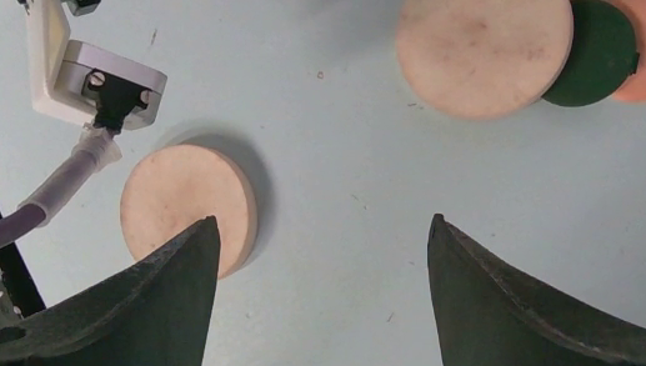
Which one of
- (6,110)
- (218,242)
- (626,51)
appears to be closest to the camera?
(218,242)

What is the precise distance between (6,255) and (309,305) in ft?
0.750

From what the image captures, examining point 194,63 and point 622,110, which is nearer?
point 622,110

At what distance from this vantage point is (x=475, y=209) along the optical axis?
291mm

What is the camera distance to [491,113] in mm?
269

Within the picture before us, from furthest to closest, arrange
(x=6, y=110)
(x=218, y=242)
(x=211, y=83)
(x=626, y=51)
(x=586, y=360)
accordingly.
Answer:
(x=6, y=110) > (x=211, y=83) > (x=626, y=51) > (x=218, y=242) > (x=586, y=360)

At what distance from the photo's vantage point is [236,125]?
32.9 centimetres

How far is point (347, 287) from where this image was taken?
31.2 centimetres

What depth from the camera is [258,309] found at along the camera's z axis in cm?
32.8

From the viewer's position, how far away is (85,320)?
81mm

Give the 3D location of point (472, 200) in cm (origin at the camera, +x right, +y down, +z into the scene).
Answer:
(8.1, 0.9, 29.1)

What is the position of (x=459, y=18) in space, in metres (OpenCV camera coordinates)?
(0.070, -0.085, 0.274)

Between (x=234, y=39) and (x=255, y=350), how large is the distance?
0.624ft

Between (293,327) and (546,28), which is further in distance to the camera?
(293,327)

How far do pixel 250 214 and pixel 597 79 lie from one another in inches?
7.75

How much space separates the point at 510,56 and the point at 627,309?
0.461ft

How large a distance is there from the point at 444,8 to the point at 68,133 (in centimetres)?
25.9

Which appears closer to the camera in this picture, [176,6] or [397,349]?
[397,349]

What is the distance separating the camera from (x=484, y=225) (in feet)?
0.950

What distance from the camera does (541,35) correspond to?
0.256 m

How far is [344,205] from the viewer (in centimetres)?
31.1

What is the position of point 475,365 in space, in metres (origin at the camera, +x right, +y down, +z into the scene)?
(0.029, 0.035, 0.103)

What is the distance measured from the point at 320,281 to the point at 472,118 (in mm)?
127
